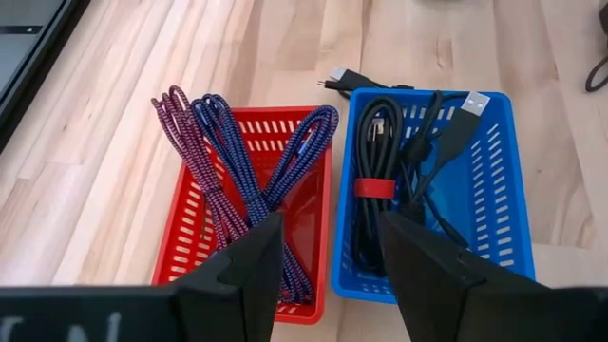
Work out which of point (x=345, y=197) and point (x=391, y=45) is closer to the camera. point (x=345, y=197)
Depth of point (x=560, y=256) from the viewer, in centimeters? roughly 22.5 cm
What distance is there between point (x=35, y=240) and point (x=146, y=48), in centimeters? roughly 24.3 cm
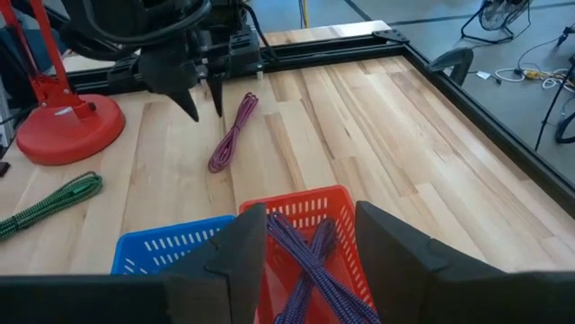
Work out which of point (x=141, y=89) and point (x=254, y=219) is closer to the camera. point (x=254, y=219)
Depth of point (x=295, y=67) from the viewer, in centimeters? roughly 58.2 cm
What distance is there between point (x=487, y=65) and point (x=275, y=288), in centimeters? roughly 262.1 cm
